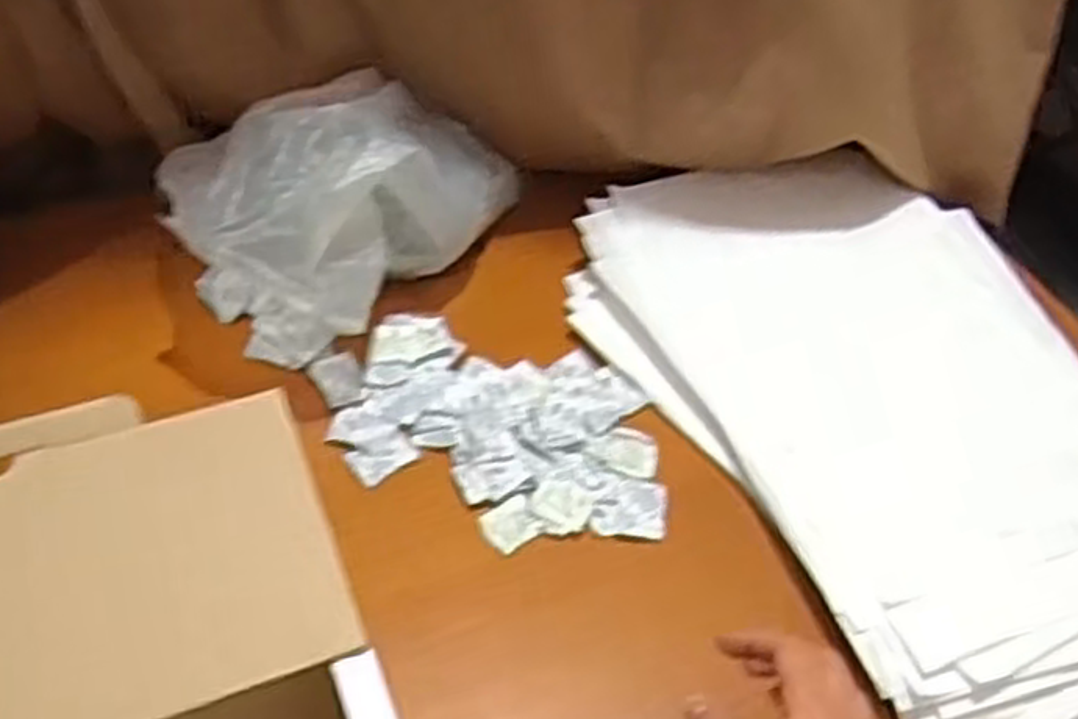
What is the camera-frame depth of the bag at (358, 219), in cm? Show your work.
Opposite edges: (198, 295), (471, 132)
Real size across the line of sight ≈ 21.0 cm
Size in pixels = √((471 - 198)² + (295 - 132)²) = 318 px
Focal length ≈ 1150 px
Depth = focal length · real size / size in pixels = 1150 · 21.0 / 318 = 75.9 cm
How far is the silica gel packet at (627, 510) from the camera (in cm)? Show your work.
Opposite edges: (593, 510), (667, 510)
Real size across the line of sight ≈ 4.4 cm
Size in pixels = 667 - 593 = 74 px
Depth = focal length · real size / size in pixels = 1150 · 4.4 / 74 = 68.4 cm
